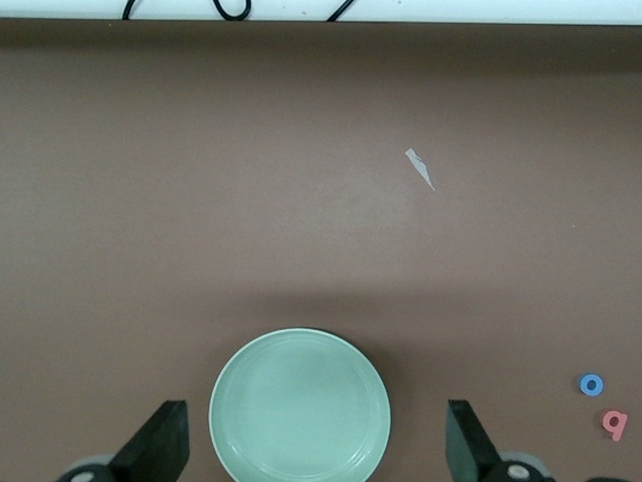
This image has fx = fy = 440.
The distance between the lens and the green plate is 19.5 in.
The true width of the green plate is 7.7 in.
